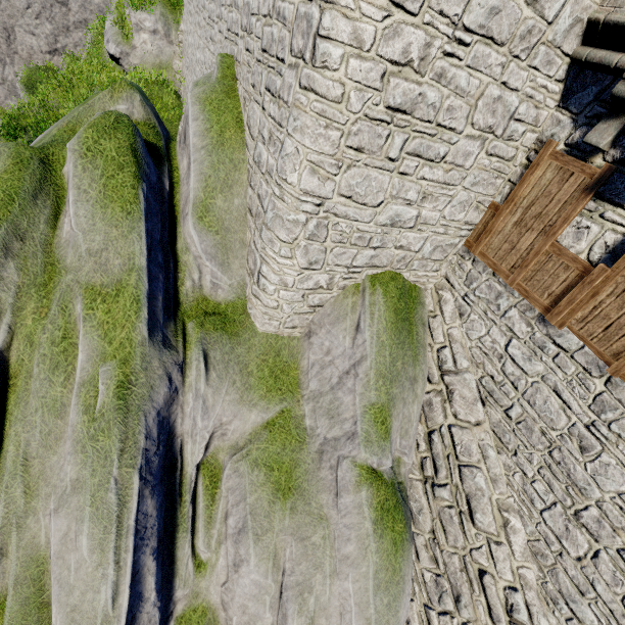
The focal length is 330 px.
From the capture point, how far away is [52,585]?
4819 millimetres

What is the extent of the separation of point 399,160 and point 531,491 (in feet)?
20.0

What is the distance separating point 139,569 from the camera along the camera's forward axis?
17.0 feet

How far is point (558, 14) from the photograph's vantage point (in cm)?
423

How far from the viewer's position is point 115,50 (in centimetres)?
1822

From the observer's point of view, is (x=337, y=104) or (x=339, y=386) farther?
(x=339, y=386)

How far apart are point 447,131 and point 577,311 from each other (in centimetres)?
342

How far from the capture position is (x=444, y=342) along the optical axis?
282 inches

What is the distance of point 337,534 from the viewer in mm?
5919

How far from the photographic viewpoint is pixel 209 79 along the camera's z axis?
287 inches

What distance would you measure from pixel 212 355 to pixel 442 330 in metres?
4.92

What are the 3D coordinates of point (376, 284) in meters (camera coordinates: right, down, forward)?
(1.26, -0.56, 6.40)

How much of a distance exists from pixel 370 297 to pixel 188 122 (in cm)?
539

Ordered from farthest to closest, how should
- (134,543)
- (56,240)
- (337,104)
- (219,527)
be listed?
(219,527)
(56,240)
(134,543)
(337,104)

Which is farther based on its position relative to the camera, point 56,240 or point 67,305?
point 56,240

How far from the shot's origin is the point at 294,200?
5.02 meters

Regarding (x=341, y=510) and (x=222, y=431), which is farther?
(x=222, y=431)

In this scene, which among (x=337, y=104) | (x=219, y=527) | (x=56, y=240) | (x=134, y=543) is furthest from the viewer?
(x=219, y=527)

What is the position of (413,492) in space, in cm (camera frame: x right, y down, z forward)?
(234, 419, 764)

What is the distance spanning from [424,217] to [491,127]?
5.40 ft

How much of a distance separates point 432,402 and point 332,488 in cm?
292

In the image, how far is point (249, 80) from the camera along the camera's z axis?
640cm

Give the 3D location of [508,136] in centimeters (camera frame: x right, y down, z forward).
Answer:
(322, -290, 531)
